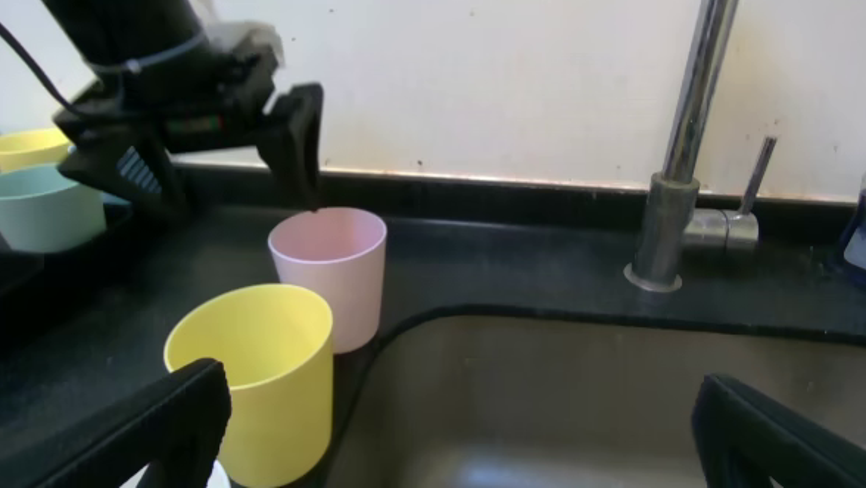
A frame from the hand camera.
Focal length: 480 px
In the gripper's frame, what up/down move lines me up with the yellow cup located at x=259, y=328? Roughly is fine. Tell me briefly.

Go 10 centimeters down.

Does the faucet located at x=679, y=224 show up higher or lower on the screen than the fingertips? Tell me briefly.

In the photo, the faucet located at x=679, y=224 appears higher than the fingertips.

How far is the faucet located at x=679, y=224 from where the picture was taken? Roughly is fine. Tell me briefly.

I'd say 38 centimeters.

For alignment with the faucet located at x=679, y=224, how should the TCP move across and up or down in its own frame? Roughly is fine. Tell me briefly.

Shift 16 centimeters right and 10 centimeters down.

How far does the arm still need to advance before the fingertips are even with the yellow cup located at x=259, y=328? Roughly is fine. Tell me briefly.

Around 13 centimeters to go.

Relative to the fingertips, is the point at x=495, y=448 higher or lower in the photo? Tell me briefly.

In the photo, the point at x=495, y=448 appears lower than the fingertips.

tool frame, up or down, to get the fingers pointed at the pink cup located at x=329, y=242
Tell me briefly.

Go down.

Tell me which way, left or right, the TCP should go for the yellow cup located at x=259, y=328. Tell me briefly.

Left for the yellow cup located at x=259, y=328.

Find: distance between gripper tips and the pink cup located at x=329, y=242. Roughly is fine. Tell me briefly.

I'd put it at 27 centimeters.

